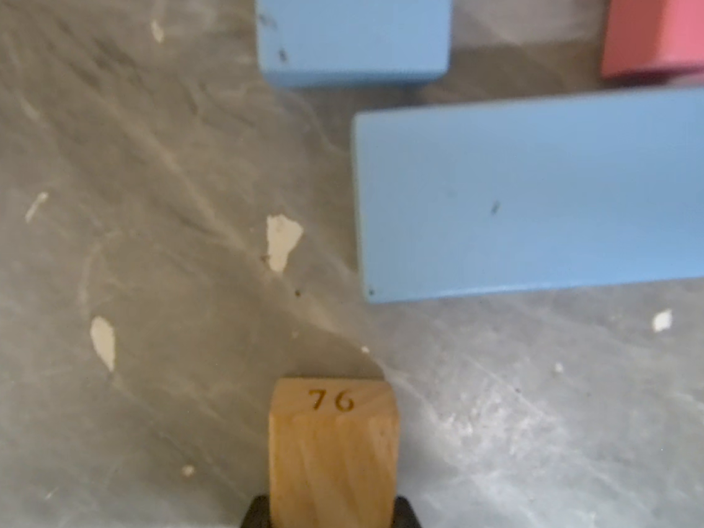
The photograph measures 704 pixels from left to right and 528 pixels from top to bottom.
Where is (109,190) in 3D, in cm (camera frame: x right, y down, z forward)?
(-4.8, -1.3, 7.9)

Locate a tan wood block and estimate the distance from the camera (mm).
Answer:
(331,439), 73 mm

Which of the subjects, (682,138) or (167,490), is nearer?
(682,138)

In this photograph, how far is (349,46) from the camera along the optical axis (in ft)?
0.21

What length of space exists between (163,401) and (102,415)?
1.5cm

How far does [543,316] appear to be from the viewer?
0.09 metres

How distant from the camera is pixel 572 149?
0.07m

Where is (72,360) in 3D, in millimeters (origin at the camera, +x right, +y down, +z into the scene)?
(-62, 20, 86)

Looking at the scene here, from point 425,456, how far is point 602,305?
5.0 cm

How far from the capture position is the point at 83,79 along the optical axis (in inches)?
2.96

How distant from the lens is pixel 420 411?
0.311ft

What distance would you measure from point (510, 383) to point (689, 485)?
0.05 metres

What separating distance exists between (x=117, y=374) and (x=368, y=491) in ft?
0.19

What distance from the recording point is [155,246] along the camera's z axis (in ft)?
0.27

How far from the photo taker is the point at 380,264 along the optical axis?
72mm

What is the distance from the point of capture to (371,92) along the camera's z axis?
8.0 cm

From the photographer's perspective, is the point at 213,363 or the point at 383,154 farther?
the point at 213,363
